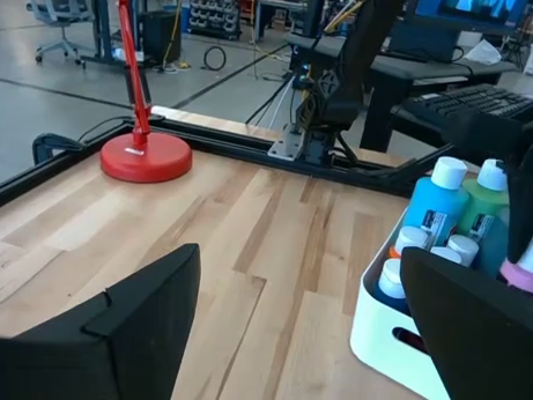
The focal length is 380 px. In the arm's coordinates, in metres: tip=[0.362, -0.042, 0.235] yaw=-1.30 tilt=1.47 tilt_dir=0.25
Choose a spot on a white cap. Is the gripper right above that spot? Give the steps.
White cap: pixel (451, 169)
Spot straight below the gripper: below the picture
Gap right in the picture ≈ 0.167 m
Gap up in the picture ≈ 0.228 m
Picture right, in the arm's axes = (cos(yaw), sin(yaw)) = (cos(-1.30), sin(-1.30)) = (0.267, -0.964)
Picture up, in the arm's axes = (-sin(yaw), cos(yaw)) = (0.964, 0.267)
Move = gap right * picture right + gap up * picture up = 0.167 * (0.267, -0.964) + 0.228 * (0.964, 0.267) = (0.264, -0.100) m
Target = tip + move = (0.362, -0.042) + (0.264, -0.100) = (0.626, -0.142) m
Length of the move = sqrt(0.264^2 + (-0.100)^2) = 0.282 m
Lined up (within 0.02 m)? 0.282 >= 0.02, so no
